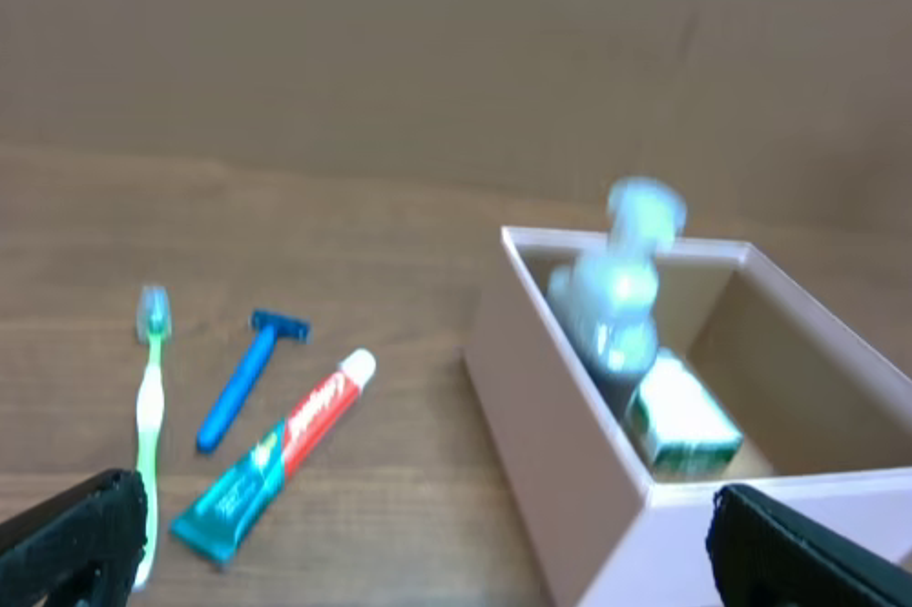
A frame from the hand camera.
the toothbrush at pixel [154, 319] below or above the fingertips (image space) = above
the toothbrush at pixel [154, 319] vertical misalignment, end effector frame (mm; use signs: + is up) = -99
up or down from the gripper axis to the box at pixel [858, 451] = down
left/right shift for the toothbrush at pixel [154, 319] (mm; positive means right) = -164
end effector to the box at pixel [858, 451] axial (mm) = 184
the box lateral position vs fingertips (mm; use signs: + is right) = 241
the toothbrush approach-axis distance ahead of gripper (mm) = 245
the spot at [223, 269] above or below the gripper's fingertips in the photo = above
